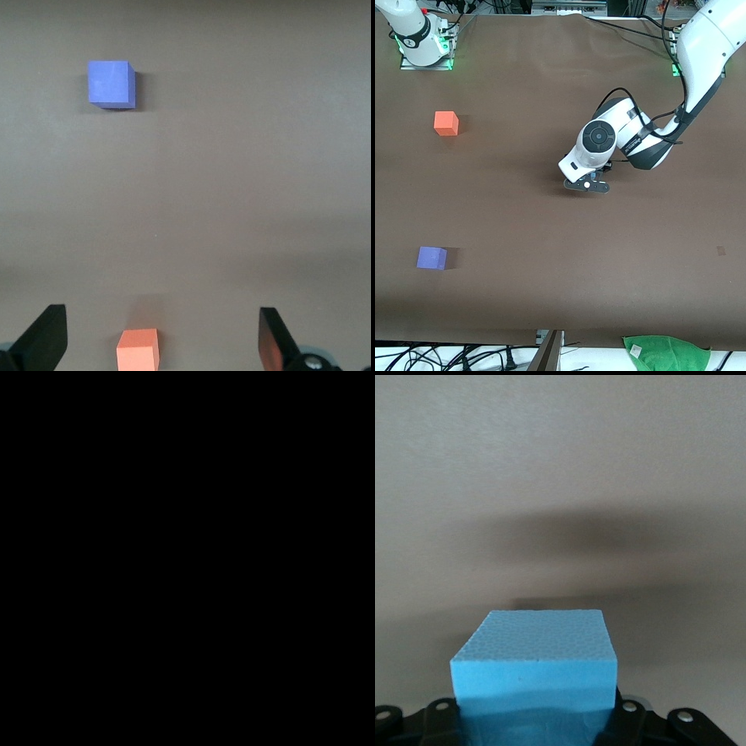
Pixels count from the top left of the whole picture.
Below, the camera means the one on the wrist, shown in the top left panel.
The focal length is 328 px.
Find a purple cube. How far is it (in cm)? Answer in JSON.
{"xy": [112, 83], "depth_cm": 47.4}
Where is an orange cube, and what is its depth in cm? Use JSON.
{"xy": [137, 355], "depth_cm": 53.2}
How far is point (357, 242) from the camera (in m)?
0.562
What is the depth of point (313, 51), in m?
0.525
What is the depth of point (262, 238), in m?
0.562
